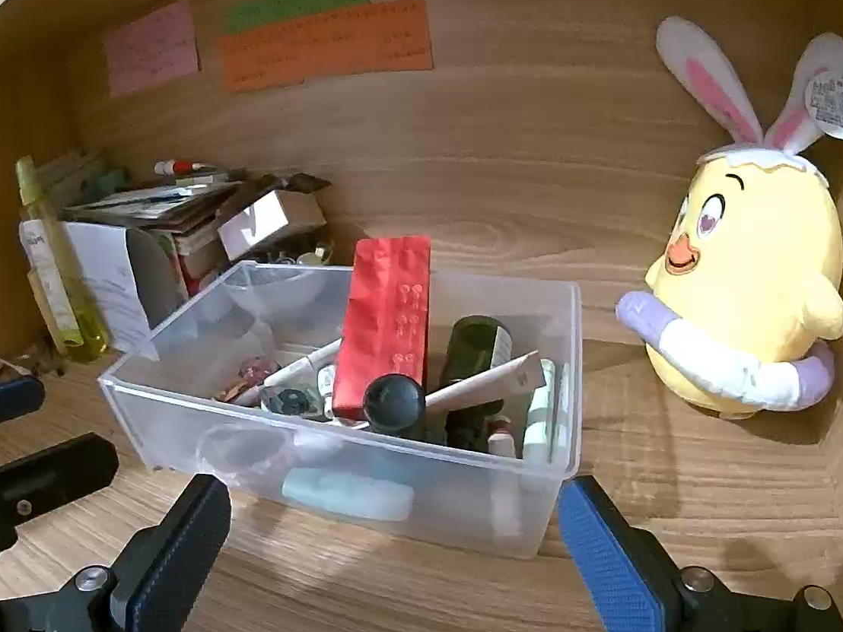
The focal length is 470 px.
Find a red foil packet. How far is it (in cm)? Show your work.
Location: (389, 285)
Opposite edges: (343, 326), (427, 330)
Apparent size = √((427 − 343)² + (330 − 326)²) = 84 px
Physical size ≈ 5.5 cm
Depth = focal length × physical size / apparent size = 470 × 5.5 / 84 = 30.8 cm
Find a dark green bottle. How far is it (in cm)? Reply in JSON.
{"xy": [478, 344], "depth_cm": 29.1}
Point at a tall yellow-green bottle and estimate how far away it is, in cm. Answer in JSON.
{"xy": [81, 326], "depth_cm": 39.5}
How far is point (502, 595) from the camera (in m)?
0.196
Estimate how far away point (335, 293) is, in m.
0.343
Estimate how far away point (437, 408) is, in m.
0.243
